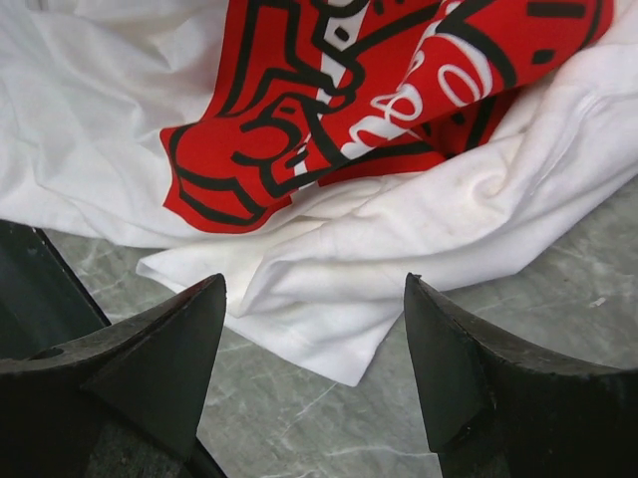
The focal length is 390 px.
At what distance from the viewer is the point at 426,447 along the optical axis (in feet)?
0.847

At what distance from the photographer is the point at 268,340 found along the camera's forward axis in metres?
0.274

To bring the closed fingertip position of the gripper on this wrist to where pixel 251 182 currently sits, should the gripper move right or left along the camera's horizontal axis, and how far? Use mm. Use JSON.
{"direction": "left", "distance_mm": 33}

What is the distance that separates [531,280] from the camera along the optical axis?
234mm

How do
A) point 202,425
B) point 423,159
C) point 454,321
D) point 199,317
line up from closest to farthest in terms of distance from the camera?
point 454,321, point 199,317, point 423,159, point 202,425

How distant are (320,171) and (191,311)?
10.2 centimetres

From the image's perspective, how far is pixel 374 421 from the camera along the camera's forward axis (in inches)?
10.41

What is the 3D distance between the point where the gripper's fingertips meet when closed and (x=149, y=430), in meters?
0.076

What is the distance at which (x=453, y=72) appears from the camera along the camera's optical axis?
0.174 meters

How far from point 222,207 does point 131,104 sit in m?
0.082

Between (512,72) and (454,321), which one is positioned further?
(512,72)

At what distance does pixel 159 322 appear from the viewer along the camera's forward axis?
97 millimetres

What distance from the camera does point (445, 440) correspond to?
3.76 inches

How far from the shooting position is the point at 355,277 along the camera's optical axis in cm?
22.3

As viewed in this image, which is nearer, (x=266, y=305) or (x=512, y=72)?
(x=512, y=72)

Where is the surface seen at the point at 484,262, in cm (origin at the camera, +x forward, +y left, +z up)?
(21.4, -8.6, -1.4)

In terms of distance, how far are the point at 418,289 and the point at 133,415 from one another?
86 millimetres

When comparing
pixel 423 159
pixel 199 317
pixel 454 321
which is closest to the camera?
pixel 454 321

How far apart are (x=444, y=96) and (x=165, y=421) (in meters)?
0.165

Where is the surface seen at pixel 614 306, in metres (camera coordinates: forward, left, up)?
(0.226, -0.167, -0.040)

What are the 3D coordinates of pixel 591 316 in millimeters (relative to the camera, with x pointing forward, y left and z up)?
(229, -156, -47)

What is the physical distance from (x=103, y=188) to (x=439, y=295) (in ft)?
0.778

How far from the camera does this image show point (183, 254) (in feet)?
0.874

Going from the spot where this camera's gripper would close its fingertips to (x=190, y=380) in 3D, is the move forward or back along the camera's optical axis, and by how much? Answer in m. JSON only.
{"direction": "back", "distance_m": 0.037}

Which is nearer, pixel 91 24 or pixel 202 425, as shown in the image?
pixel 91 24

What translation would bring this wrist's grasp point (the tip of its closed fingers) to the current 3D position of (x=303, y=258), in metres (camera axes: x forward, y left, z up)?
(0.066, 0.007, 0.007)

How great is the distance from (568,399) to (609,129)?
19.6 centimetres
